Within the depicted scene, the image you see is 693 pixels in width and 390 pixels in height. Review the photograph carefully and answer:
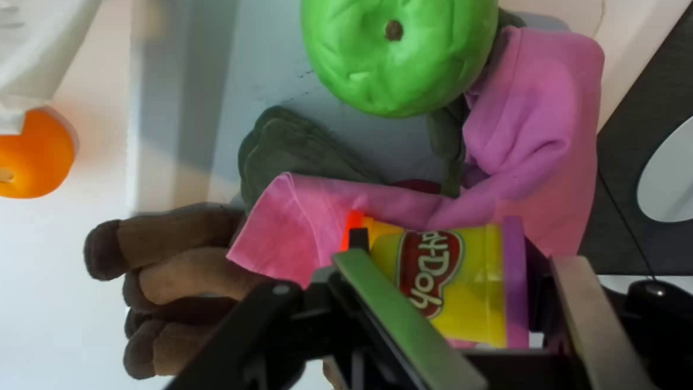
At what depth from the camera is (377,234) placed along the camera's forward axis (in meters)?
0.173

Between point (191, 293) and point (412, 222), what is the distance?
0.133 meters

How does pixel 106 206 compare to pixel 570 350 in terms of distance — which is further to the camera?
pixel 106 206

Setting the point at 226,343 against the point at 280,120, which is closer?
the point at 226,343

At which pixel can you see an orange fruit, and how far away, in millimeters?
(29, 155), 356 millimeters

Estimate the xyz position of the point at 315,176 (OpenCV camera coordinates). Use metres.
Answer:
(-0.016, -0.010, 0.227)

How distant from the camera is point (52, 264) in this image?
0.476m

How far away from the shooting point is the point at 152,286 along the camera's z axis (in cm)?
24.9

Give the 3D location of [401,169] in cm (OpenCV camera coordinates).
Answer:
(3.5, -1.6, 27.6)

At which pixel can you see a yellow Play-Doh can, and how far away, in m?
(478, 290), 0.136 m

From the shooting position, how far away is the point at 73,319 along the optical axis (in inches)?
21.09

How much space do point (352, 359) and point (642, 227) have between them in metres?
2.071

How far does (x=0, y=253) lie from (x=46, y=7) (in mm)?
412

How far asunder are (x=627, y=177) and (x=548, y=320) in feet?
5.761

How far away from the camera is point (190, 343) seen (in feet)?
0.862

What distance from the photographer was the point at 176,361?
0.258m

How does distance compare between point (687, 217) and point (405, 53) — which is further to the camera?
point (687, 217)

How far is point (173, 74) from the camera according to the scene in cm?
21.6

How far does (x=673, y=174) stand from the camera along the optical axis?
5.236 feet
